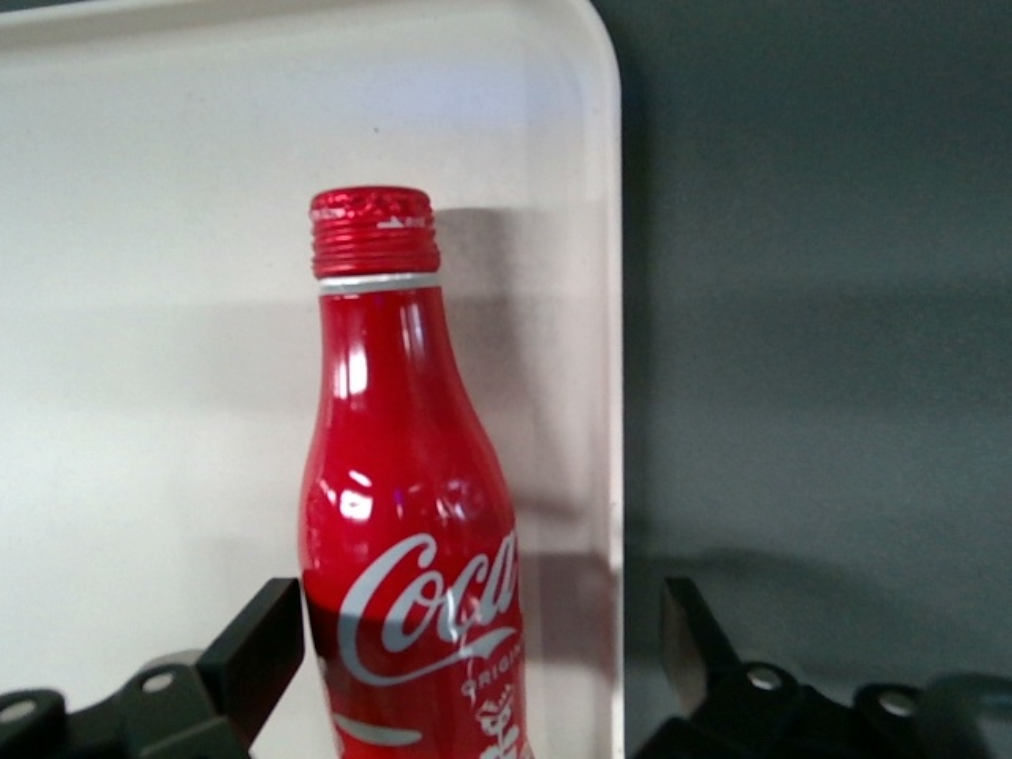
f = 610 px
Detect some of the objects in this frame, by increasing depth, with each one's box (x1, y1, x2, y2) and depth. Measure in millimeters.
1. red Coca-Cola bottle: [299, 187, 531, 759]; 127 mm
2. white plastic tray: [0, 0, 621, 759]; 184 mm

